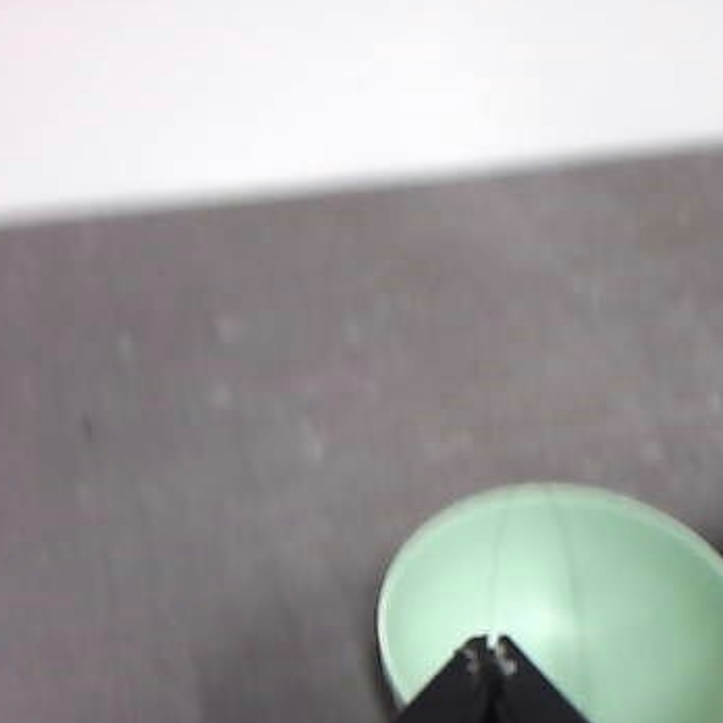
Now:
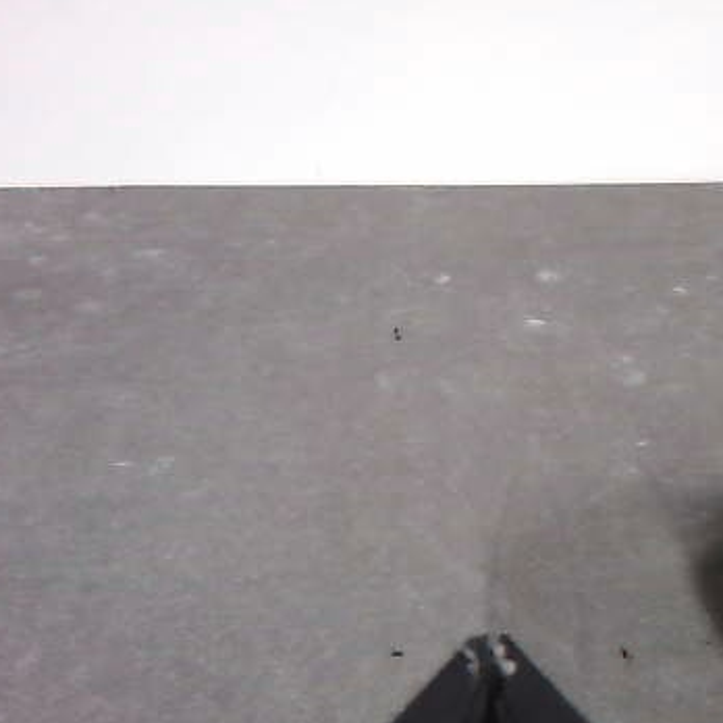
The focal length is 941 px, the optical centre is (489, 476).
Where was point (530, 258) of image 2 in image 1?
[210, 306]
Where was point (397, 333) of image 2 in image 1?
[88, 425]
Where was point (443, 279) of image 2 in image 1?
[126, 345]
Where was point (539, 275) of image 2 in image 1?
[220, 328]
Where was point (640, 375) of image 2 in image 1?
[321, 446]
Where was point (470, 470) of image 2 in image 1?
[176, 586]
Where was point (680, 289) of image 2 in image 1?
[352, 332]
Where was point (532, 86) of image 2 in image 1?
[187, 107]
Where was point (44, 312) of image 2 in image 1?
out of view
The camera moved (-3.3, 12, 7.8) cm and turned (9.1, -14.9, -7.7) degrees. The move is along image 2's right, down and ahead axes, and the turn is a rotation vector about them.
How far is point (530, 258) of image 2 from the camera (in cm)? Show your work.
Same point in image 1: (210, 306)
Lens distortion: small
With the camera's turn undone = (210, 306) rotated by (-9.1, 14.9, 7.7) degrees = (479, 443)
Disparity in y = 443 - 258 = 185 px
Pixels from centre = 443 - 476 = -33 px
Depth = (focal length * move down - pixels from centre * move ahead) / disparity = (941 * 12 - (-33) * 7.8) / 185 = (11292 - (-257.4)) / 185 = 11549.4 / 185 = 62.4 cm
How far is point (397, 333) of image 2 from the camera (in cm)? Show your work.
Same point in image 1: (88, 425)
Lens distortion: small
With the camera's turn undone = (88, 425) rotated by (-9.1, 14.9, 7.7) degrees = (353, 540)
Disparity in y = 540 - 333 = 207 px
Pixels from centre = 540 - 476 = 64 px
Depth = (focal length * move down - pixels from centre * move ahead) / disparity = (941 * 12 - 64 * 7.8) / 207 = (11292 - 499.2) / 207 = 10792.8 / 207 = 52.1 cm
